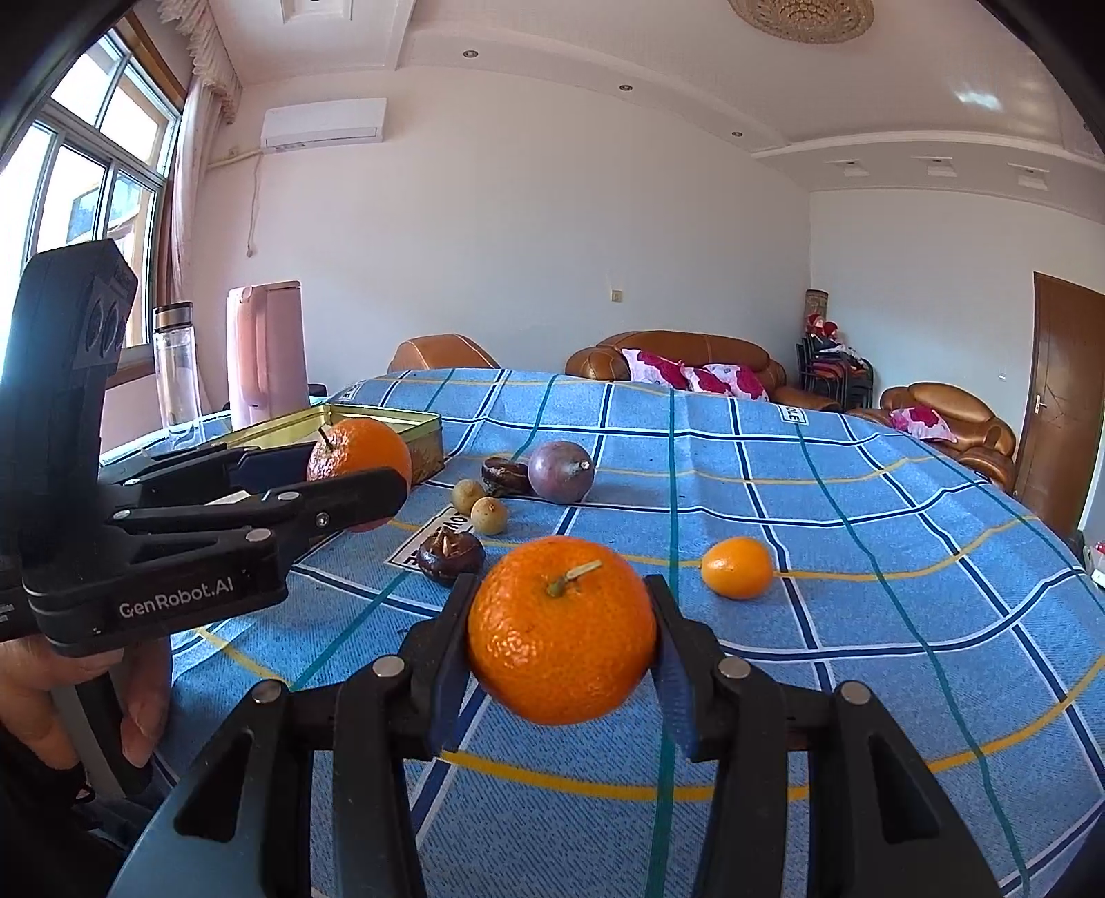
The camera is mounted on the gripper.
distance the gold tin tray located at [420, 428] and the purple fruit located at [561, 469]
Report lengths in millimeters. Just the number. 138
How wide should I open the fingers to get around the purple fruit located at [561, 469]? Report lengths in millimeters. Just the number. 50
Which object, the gold tin tray or the dark wrinkled fruit located at [447, 556], has more distance to the camera? gold tin tray
